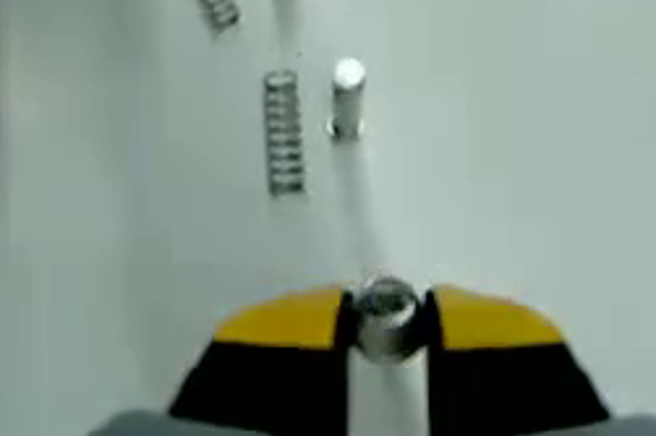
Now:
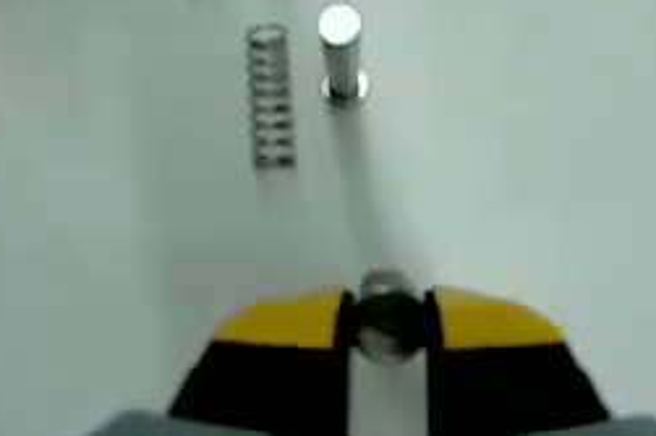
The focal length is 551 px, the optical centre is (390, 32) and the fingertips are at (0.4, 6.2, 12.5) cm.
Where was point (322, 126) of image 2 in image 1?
[327, 158]
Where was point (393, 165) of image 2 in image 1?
[388, 193]
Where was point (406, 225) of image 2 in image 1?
[403, 246]
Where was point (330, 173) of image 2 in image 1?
[334, 198]
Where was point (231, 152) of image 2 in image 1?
[246, 179]
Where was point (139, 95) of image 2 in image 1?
[165, 128]
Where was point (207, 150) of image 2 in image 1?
[222, 177]
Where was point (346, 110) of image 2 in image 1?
[347, 147]
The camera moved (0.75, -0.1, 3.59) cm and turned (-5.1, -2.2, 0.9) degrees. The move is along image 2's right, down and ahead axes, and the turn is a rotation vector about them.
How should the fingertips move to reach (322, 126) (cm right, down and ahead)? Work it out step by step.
In image 1: (327, 158)
Lens distortion: small
With the camera's turn undone = (327, 158) rotated by (5.1, 2.2, -0.9) degrees = (351, 108)
Parallax in x = 351 - 322 = 29 px
Pixels from centre = 351 - 390 = -39 px
Depth = (focal length * move right - pixels from centre * move ahead) / parallax = (551 * 0.75 - (-39) * 3.59) / 29 = (413.25 - (-140.01)) / 29 = 553.26 / 29 = 19.1 cm
Right of the camera = (x - centre x) * depth / focal length = (322 - 390) * 19.1 / 551 = -2.4 cm
Down from the camera = (y - centre y) * depth / focal length = (126 - 32) * 19.1 / 551 = 3.3 cm
Offset = (right, down, depth) - fingertips = (-2.4, 3.3, 19.1) - (0.4, 6.2, 12.5) = (-2.8, -2.9, 6.6) cm
Would the fingertips close on that exact spot? no
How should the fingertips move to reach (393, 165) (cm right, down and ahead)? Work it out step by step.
In image 1: (388, 193)
Lens distortion: too large to triangulate
Depth ~ 19.4 cm
Right of the camera = (x - centre x) * depth / focal length = (393 - 390) * 19.4 / 551 = 0.1 cm
Down from the camera = (y - centre y) * depth / focal length = (165 - 32) * 19.4 / 551 = 4.7 cm
Offset = (right, down, depth) - fingertips = (0.1, 4.7, 19.4) - (0.4, 6.2, 12.5) = (-0.3, -1.5, 6.9) cm
Would the fingertips close on that exact spot? no
